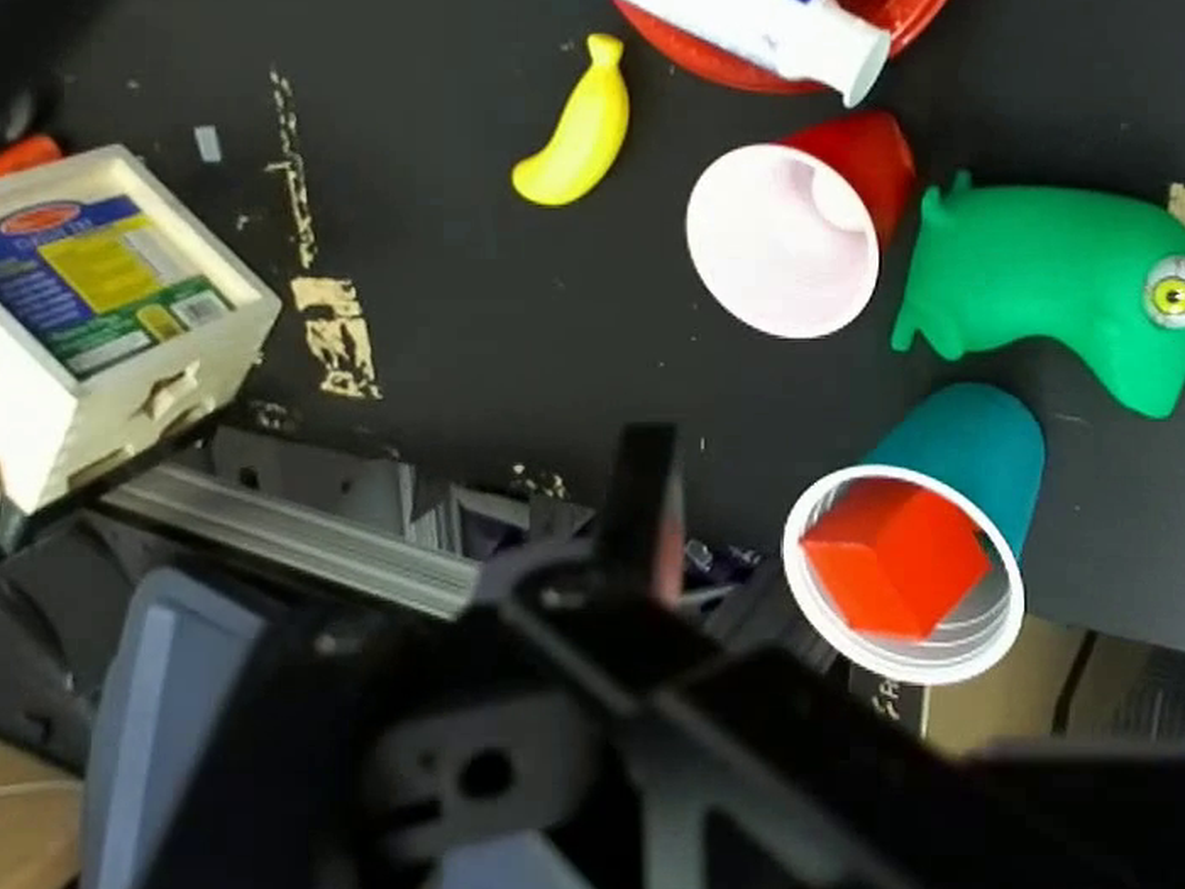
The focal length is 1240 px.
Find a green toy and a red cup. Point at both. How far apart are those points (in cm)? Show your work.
Green toy: pixel (1065, 265), depth ≈ 47.3 cm
Red cup: pixel (794, 210), depth ≈ 50.1 cm
Offset in the image plane ≈ 10.5 cm
Depth offset = 50.1 - 47.3 = 2.8 cm
Straight-line distance = √(offset in the image plane² + depth offset²) = √(10.5² + 2.8²) = 10.9 cm
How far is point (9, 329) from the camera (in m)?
0.632
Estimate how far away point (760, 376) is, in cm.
61.9
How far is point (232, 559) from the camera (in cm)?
73.1
